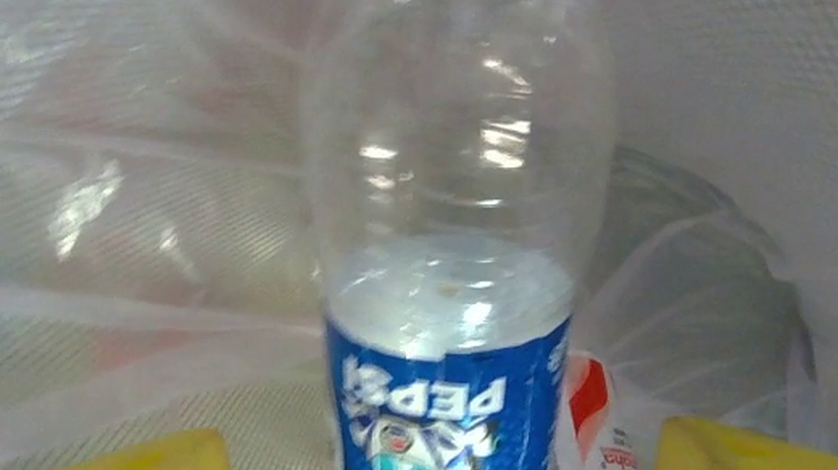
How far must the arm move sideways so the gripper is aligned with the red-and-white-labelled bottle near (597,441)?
right by 56 mm
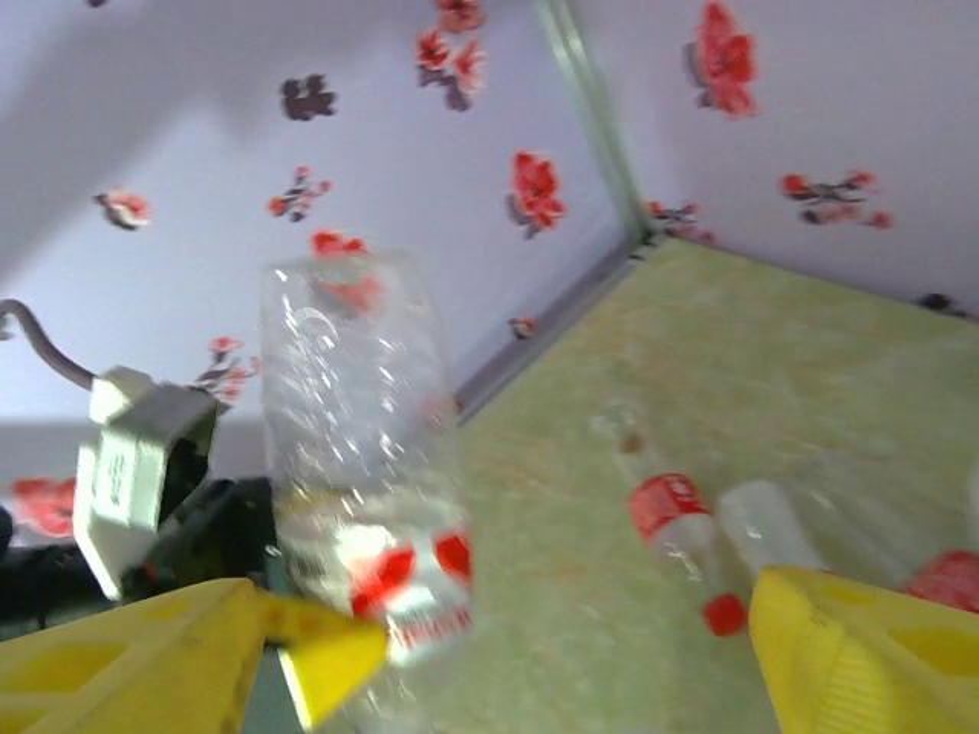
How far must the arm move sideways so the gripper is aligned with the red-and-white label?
left by 32 mm
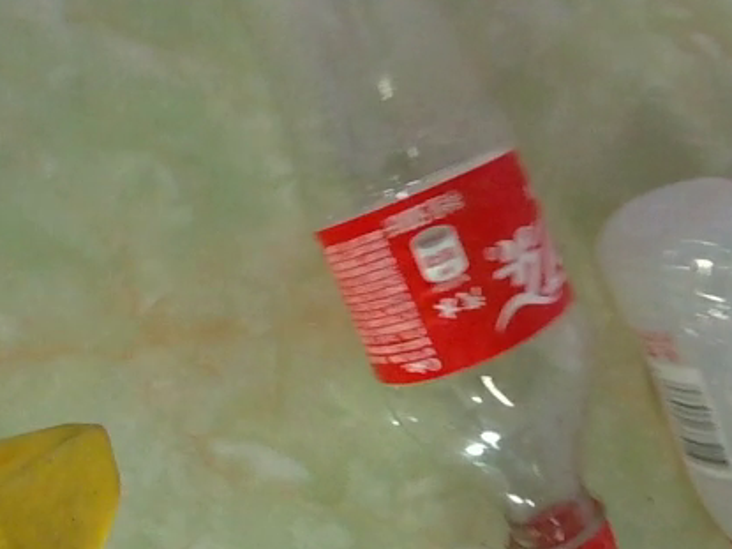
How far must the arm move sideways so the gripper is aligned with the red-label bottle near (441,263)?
left by 5 mm
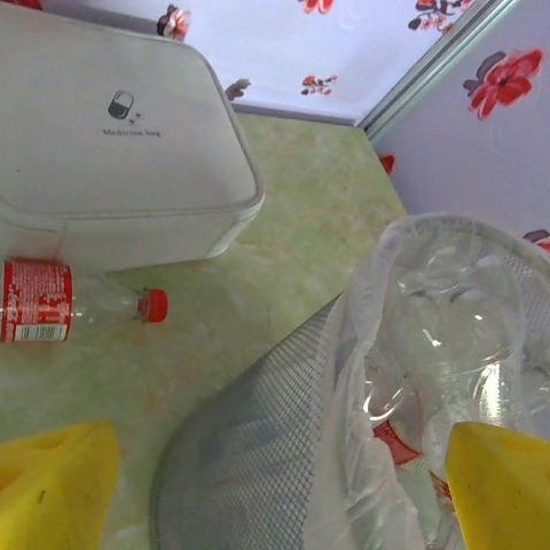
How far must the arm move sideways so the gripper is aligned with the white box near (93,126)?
left by 164 mm
